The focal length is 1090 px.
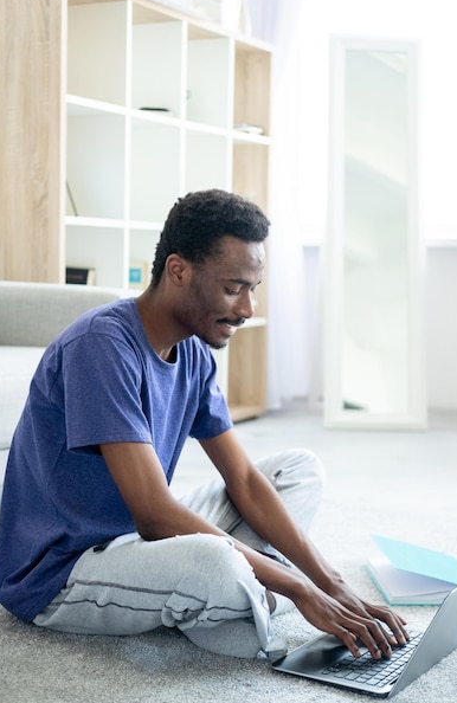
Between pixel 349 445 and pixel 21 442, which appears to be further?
pixel 349 445

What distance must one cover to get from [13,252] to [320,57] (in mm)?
1887

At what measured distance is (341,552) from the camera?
242cm

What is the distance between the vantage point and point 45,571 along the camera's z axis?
5.80 ft

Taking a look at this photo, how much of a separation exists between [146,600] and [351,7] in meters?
3.54

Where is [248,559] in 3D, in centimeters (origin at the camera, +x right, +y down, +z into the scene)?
(3, 32, 166)

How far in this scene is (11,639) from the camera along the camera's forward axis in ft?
5.86

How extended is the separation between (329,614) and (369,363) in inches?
105

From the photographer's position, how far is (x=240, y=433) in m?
4.04

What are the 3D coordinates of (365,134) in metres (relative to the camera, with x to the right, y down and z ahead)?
(0.53, -0.84, 4.20)

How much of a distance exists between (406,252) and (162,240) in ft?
8.53

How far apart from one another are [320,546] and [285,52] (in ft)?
8.65

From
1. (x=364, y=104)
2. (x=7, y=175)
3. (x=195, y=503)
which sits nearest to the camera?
(x=195, y=503)

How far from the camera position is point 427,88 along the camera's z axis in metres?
4.56

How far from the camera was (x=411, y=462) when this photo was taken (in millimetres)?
3560

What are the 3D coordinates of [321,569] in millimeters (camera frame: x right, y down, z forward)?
(152, 357, 1779)

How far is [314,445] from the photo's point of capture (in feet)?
12.5

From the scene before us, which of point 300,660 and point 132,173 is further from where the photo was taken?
point 132,173

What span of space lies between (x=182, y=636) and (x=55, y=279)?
5.82ft

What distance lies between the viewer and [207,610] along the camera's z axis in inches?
64.5

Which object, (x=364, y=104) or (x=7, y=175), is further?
(x=364, y=104)

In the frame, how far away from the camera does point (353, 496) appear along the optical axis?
3.01 metres

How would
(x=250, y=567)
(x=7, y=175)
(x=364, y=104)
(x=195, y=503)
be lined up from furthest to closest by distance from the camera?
(x=364, y=104) → (x=7, y=175) → (x=195, y=503) → (x=250, y=567)
